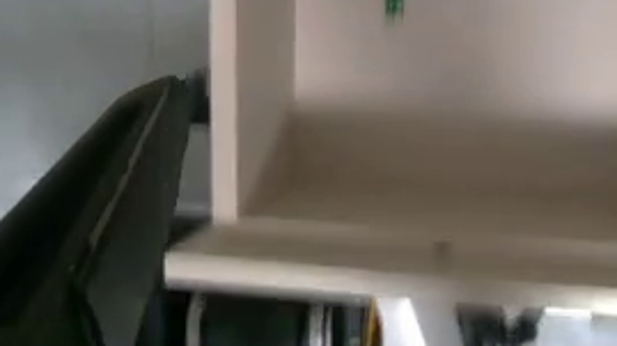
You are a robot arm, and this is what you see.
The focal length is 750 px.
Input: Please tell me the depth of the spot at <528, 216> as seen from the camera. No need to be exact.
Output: Approx. 21 inches.
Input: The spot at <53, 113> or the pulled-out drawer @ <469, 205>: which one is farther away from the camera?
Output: The spot at <53, 113>.
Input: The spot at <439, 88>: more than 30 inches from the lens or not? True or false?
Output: False.
